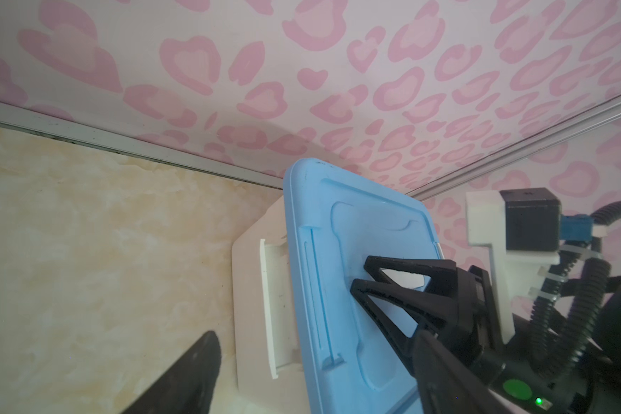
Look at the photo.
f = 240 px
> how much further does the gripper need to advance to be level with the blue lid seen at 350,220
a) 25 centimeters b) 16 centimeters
b
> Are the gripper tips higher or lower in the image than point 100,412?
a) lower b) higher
b
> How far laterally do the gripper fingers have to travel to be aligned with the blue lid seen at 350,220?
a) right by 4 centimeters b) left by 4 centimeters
a
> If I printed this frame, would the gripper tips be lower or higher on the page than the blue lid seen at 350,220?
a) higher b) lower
b
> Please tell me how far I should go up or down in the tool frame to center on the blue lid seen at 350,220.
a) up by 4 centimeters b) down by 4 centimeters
b
